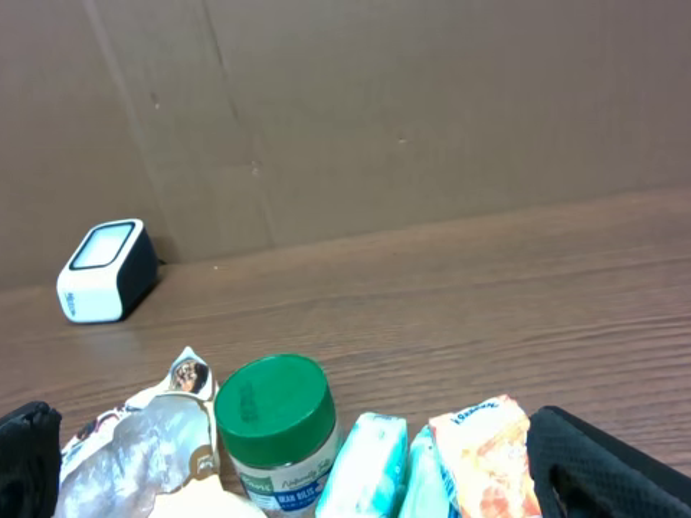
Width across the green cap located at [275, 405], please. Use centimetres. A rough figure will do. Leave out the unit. 6
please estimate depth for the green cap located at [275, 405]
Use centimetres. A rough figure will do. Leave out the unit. 25
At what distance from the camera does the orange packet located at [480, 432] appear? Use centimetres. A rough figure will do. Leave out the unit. 25
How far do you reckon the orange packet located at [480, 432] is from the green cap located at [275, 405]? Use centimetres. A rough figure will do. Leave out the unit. 11
